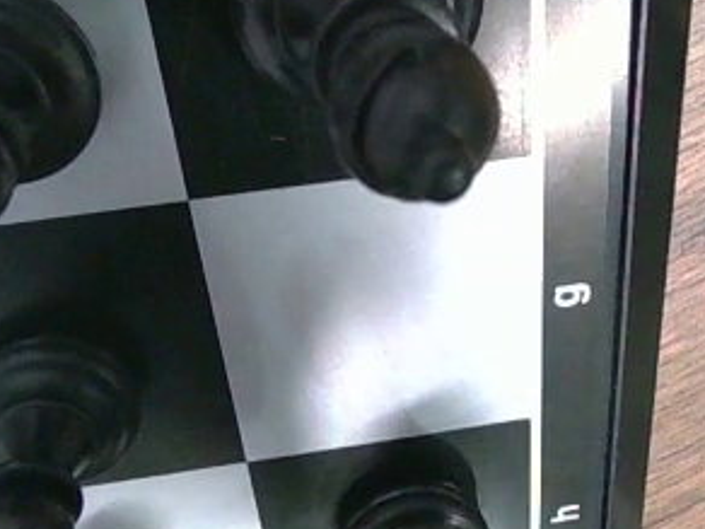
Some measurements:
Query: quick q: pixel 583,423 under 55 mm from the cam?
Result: Nope.
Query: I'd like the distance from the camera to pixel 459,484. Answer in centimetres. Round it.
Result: 11 cm.
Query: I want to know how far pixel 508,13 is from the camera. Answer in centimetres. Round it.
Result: 8 cm.
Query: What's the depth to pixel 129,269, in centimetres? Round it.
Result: 9 cm.
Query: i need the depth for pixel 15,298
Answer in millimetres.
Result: 90 mm.
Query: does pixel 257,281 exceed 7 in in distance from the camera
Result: Nope.
